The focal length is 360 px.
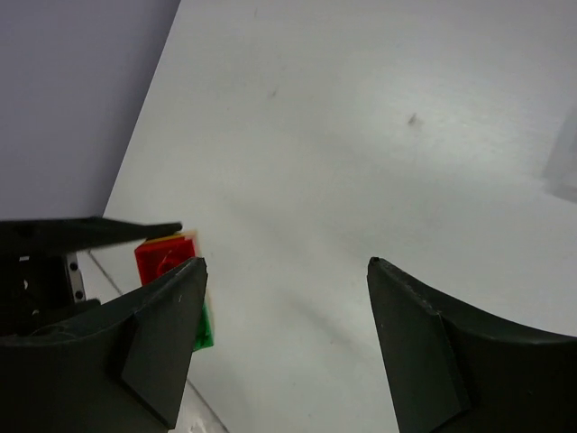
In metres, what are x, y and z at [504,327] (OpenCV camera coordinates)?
(0.046, 0.023, 0.073)

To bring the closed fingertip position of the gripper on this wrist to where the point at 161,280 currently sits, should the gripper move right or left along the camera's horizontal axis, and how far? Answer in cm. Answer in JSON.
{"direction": "left", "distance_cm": 4.0}

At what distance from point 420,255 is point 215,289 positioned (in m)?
0.28

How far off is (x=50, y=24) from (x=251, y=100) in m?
0.33

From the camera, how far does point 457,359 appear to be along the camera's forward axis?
0.227ft

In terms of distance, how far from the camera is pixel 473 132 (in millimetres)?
323

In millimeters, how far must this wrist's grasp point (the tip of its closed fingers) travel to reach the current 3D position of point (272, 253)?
294

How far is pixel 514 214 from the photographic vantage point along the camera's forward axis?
0.981ft

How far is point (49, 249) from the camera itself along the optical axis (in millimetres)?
191

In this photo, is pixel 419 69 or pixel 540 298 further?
pixel 419 69

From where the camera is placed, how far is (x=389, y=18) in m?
0.38

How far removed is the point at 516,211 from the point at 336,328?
0.678 ft

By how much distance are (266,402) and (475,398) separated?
0.42m

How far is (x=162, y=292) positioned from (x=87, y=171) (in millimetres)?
669

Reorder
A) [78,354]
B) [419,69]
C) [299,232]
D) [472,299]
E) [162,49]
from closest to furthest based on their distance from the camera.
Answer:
[78,354] → [472,299] → [419,69] → [299,232] → [162,49]

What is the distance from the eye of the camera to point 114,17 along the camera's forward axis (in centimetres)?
58.3

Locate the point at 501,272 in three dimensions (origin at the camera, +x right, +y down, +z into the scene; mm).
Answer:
(185, 49, 300)

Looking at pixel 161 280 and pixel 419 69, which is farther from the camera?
pixel 419 69

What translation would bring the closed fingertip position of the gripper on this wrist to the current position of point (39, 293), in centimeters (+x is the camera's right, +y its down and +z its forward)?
(-15.0, 2.7, 6.5)

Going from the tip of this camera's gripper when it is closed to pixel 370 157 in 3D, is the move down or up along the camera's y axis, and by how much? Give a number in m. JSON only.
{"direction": "up", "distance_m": 0.082}

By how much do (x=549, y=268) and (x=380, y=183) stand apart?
16.2cm

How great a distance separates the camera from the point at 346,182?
392mm

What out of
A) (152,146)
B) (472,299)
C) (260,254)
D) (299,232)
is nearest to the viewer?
(472,299)

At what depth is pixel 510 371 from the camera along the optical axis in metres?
0.05

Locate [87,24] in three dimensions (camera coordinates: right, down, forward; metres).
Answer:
(-0.315, -0.304, 0.561)

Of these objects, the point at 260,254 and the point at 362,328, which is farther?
the point at 260,254

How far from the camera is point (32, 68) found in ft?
1.76
